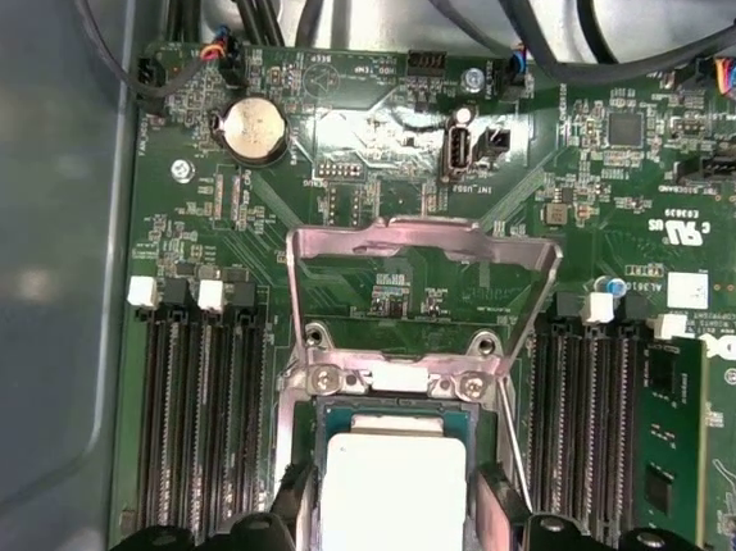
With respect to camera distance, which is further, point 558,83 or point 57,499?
point 558,83

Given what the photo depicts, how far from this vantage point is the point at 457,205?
16.7cm

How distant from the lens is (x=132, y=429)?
161mm

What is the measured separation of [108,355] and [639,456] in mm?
169

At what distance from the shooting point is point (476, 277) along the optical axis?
0.167 meters

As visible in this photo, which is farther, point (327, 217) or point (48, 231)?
point (327, 217)

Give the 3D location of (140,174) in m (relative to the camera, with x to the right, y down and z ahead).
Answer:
(-0.075, -0.033, 0.166)

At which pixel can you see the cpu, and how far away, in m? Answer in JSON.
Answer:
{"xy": [393, 496], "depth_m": 0.152}

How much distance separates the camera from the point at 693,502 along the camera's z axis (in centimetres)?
13.4

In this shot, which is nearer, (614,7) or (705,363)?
(705,363)

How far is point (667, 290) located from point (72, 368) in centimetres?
18.5

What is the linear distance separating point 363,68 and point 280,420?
11.9cm

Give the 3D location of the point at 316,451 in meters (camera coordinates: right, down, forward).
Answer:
(-0.016, 0.055, 0.161)

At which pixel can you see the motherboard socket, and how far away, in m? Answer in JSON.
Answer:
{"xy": [309, 449], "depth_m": 0.162}

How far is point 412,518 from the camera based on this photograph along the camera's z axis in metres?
0.153

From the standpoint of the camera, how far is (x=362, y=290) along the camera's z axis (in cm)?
16.6

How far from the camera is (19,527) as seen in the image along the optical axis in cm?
12.3

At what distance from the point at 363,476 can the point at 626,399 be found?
8.6 cm

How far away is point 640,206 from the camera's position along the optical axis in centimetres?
16.8
